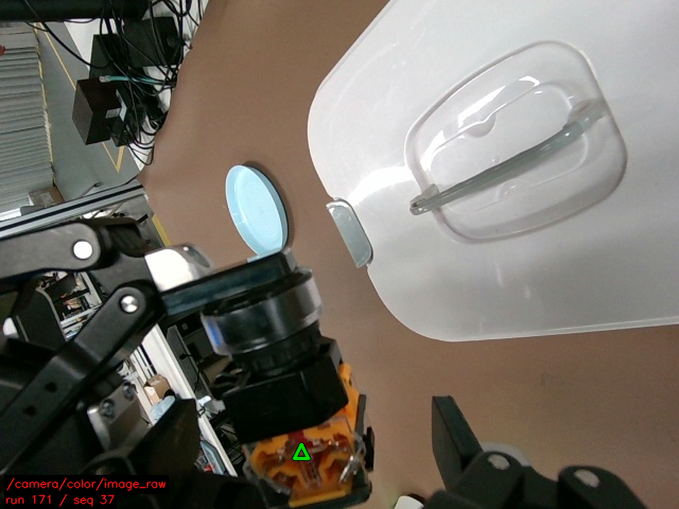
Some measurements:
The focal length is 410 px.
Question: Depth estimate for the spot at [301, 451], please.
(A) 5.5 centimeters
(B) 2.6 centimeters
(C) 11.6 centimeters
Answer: C

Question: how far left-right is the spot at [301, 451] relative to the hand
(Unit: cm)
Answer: 0.1 centimeters to the left

